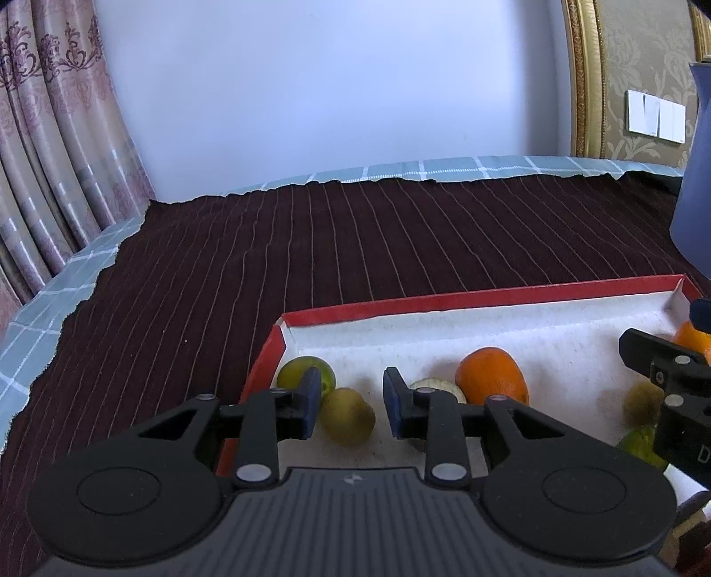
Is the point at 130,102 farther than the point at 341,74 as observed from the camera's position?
Yes

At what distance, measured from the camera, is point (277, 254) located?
34.1 cm

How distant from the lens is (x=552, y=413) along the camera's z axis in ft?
0.50

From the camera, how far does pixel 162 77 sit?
67.4cm

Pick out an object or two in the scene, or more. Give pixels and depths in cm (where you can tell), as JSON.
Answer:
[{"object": "red-rimmed white tray", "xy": [489, 298], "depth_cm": 19.3}, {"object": "olive kiwi", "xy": [348, 416], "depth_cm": 15.9}, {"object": "green fruit", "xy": [307, 371]}, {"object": "orange", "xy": [491, 376], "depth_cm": 14.3}]

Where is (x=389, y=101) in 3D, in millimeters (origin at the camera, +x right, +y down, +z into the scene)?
(82, -431, 649)

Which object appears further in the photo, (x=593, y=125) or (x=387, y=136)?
(x=387, y=136)

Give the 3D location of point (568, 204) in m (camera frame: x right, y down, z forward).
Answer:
(0.254, -0.106, 0.320)

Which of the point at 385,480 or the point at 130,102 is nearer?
the point at 385,480

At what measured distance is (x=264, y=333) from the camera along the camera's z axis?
253 millimetres

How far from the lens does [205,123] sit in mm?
762

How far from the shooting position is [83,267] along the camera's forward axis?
0.47 meters

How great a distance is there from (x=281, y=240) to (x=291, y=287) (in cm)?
9.2

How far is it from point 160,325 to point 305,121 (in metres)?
0.63

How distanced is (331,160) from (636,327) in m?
0.75

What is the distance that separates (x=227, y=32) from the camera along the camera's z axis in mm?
579

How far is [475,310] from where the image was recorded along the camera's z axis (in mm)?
197

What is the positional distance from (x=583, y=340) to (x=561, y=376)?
0.121 feet
